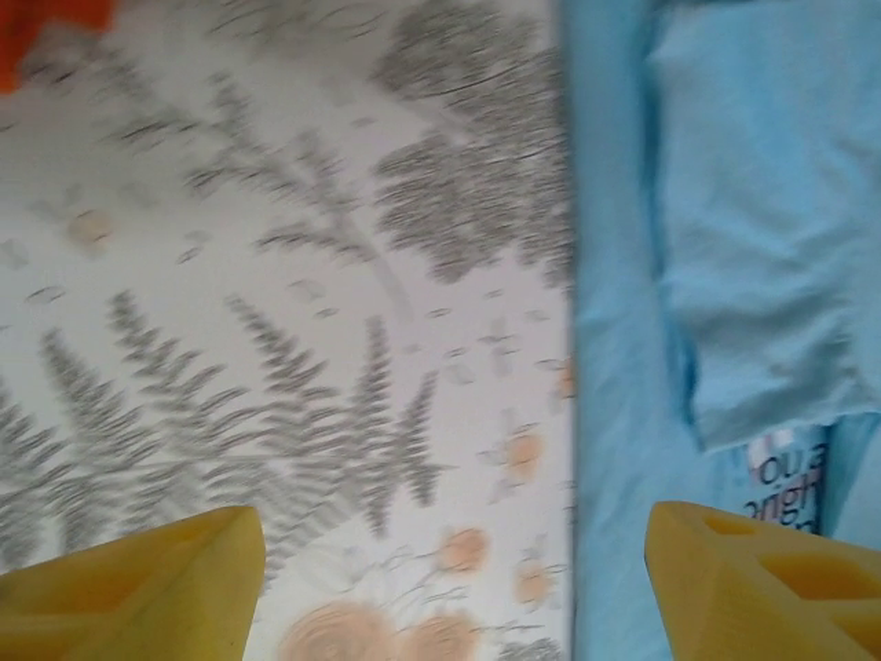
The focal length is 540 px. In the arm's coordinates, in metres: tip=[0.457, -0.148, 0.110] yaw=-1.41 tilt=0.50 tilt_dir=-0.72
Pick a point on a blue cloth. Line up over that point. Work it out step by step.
Blue cloth: pixel (768, 86)
Going straight down, the gripper lands at: (347, 403)
Error right in the image ≈ 0.176 m
Error up in the image ≈ 0.113 m
Image right, in the arm's axes = (cos(yaw), sin(yaw)) = (cos(-1.41), sin(-1.41)) = (0.160, -0.987)
Image up, in the arm's axes = (-sin(yaw), cos(yaw)) = (0.987, 0.160)
Move = error right × image right + error up × image up = 0.176 × (0.160, -0.987) + 0.113 × (0.987, 0.160) = (0.140, -0.156) m
Goal = tip + move = (0.457, -0.148) + (0.140, -0.156) = (0.597, -0.304) m
Length of the move = √(0.140² + (-0.156)²) = 0.210 m
Lined up to begin with (within 0.02 m)? 0.210 ≥ 0.02, so no
